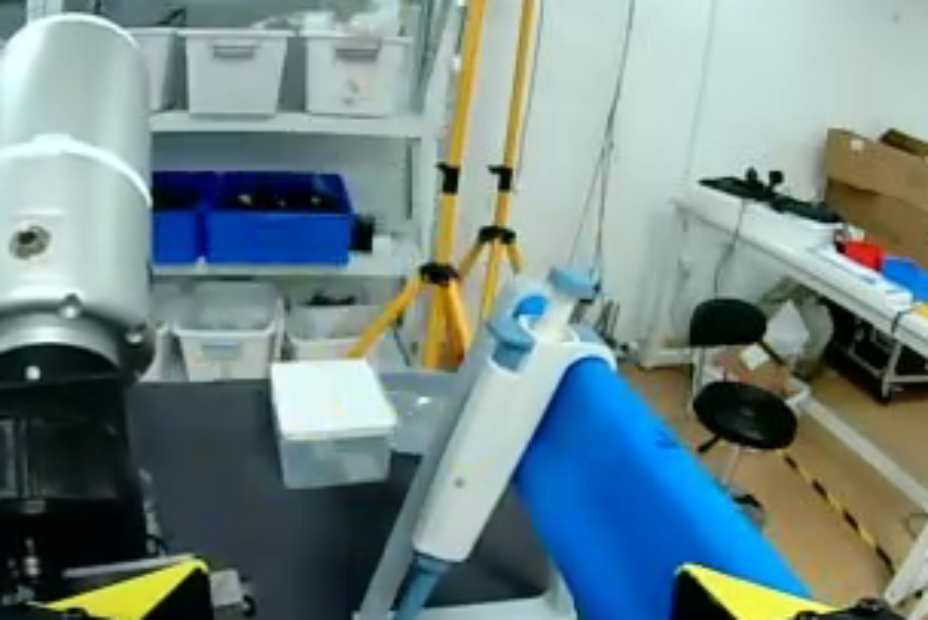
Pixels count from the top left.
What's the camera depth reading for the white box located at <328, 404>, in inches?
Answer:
Looking through the camera, the white box located at <328, 404> is about 23.2 inches away.
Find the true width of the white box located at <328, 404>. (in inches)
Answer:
The real width of the white box located at <328, 404> is roughly 4.2 inches.
